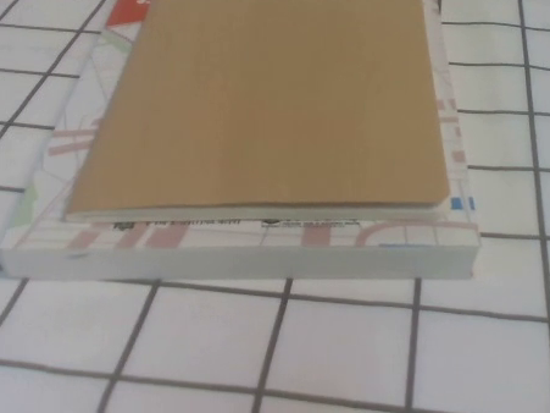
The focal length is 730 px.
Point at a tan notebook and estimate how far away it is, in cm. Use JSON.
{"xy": [272, 98], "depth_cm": 31.4}
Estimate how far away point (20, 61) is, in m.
0.376
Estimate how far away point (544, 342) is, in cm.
25.7
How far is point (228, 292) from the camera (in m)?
0.271
